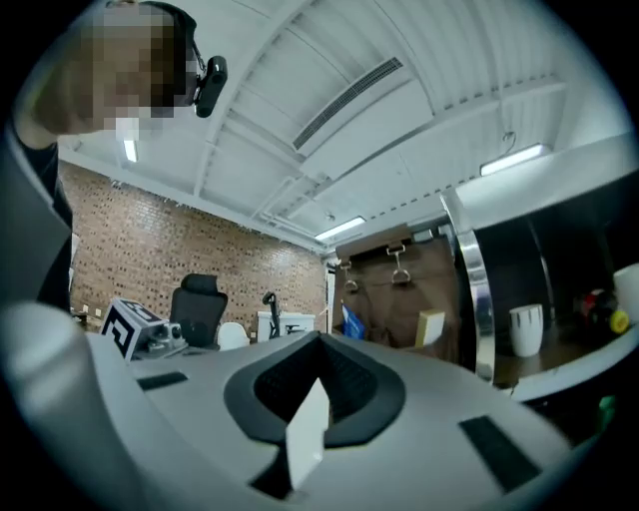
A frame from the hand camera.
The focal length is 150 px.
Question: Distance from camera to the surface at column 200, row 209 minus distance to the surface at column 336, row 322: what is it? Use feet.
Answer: 6.5

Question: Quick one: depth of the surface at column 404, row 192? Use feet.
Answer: 8.5

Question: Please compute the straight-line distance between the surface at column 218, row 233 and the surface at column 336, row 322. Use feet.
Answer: 9.8

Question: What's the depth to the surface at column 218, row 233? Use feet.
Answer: 8.3

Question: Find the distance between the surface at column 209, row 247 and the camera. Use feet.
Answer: 7.7

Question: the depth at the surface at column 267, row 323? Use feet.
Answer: 8.1

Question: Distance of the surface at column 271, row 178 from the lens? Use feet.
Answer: 7.6

